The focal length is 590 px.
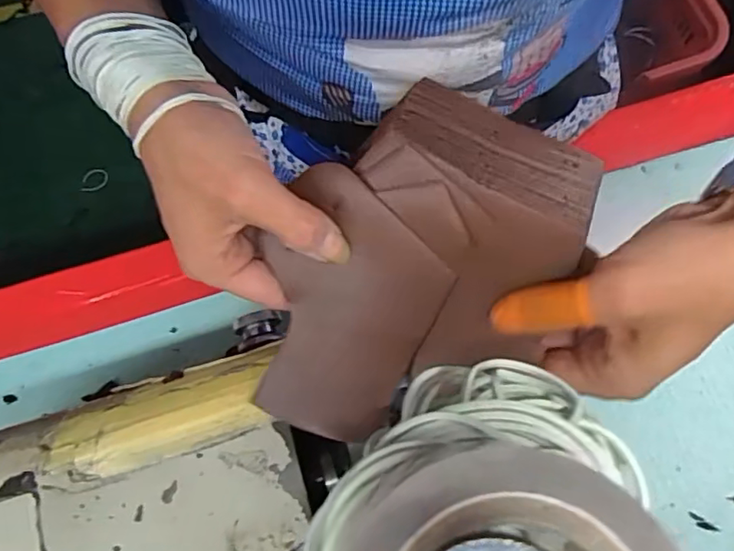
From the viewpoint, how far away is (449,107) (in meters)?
0.292

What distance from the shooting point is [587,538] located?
0.083m

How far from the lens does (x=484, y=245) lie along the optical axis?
265 millimetres

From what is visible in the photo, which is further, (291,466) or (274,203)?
(291,466)

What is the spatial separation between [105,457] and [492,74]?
28.8 centimetres

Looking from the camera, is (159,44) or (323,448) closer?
(159,44)

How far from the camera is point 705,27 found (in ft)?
3.539

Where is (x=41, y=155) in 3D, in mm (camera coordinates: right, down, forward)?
(-801, -295, 1442)

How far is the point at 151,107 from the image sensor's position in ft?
0.861

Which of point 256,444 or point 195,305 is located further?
point 195,305

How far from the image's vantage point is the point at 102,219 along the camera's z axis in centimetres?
138.4

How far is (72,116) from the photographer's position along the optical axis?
4.882 ft

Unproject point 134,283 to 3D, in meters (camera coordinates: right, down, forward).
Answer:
(-0.191, 0.007, 0.483)

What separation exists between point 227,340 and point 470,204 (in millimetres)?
267

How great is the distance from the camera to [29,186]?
1.402m

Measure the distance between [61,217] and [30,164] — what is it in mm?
236

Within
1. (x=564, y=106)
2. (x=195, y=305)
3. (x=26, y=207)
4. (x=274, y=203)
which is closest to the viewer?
(x=274, y=203)

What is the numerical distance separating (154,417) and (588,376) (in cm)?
21.7

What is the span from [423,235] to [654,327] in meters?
0.105

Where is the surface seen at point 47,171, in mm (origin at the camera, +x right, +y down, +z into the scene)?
(-774, -252, 1421)

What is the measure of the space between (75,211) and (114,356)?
1.050m

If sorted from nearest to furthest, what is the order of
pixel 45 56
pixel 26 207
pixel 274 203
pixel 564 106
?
pixel 274 203 < pixel 564 106 < pixel 26 207 < pixel 45 56

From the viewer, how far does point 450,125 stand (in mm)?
286
